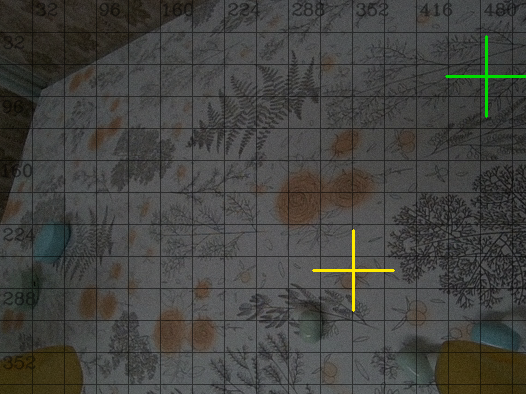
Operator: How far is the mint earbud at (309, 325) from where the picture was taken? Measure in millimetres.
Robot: It's about 247 mm away.
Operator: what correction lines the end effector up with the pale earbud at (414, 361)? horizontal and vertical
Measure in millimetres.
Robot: Move the gripper 91 mm to the right and 88 mm down.
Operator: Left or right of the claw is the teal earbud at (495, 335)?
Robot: The teal earbud at (495, 335)? right.
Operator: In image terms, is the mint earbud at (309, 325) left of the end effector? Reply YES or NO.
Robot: NO.
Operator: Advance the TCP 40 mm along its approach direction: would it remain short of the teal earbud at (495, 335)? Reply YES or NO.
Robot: YES.
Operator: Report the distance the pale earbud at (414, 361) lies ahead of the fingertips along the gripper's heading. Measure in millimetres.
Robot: Looks like 83 mm.
